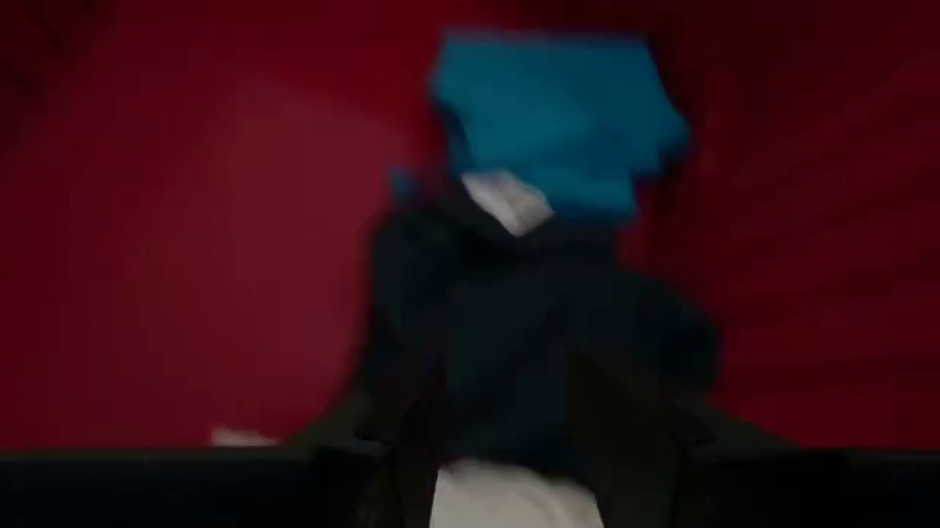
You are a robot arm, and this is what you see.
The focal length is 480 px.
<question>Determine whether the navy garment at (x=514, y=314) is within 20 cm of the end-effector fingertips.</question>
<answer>Yes.</answer>
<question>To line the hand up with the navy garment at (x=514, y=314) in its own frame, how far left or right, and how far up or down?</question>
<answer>1.1 cm right; 5.2 cm down.</answer>
